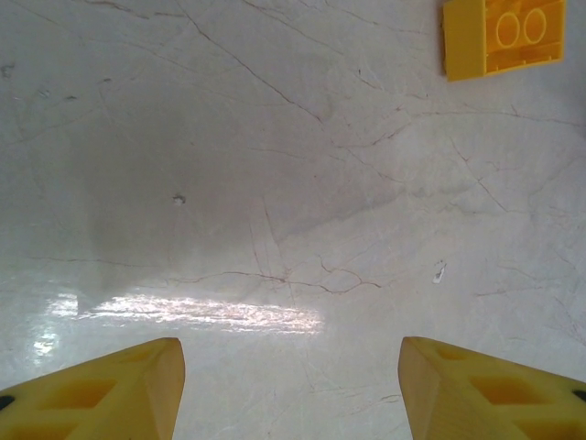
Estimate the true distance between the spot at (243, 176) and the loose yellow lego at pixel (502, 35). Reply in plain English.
Estimated: 4.7 inches.
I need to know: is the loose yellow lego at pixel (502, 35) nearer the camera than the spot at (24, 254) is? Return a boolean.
False
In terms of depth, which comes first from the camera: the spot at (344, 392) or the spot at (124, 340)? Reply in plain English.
That's the spot at (124, 340).
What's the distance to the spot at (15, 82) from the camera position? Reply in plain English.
Roughly 4.1 inches.
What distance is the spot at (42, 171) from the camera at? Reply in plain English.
It's about 4.4 inches away.
